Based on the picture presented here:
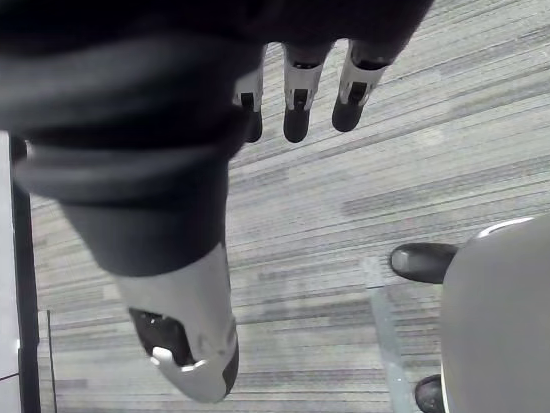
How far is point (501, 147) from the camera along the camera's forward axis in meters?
0.547

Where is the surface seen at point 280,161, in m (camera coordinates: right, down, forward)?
(0.012, -0.100, 0.666)

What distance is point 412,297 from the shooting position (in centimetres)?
54.5

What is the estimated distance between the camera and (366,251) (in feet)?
1.921

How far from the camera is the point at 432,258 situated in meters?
0.522

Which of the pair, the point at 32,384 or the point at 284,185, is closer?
the point at 284,185

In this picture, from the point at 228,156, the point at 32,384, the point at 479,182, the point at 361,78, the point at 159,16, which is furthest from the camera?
the point at 32,384

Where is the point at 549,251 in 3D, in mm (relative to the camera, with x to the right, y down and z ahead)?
(141, 23, 165)

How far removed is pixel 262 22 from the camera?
0.174ft

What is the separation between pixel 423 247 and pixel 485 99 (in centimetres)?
28.5

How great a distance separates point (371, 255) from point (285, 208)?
193 millimetres

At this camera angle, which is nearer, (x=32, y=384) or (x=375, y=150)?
(x=375, y=150)

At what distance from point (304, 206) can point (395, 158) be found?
0.193 metres

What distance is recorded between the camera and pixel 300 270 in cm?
61.9

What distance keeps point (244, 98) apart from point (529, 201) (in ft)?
1.908

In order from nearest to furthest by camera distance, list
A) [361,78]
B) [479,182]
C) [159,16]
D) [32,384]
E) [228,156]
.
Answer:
[159,16], [228,156], [361,78], [479,182], [32,384]

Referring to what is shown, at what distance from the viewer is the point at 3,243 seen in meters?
0.874

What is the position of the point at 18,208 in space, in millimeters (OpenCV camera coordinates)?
(-867, 6, 945)

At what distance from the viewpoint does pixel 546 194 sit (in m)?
0.515

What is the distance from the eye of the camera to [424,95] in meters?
0.593

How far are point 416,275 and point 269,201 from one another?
311mm

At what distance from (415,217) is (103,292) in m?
0.798
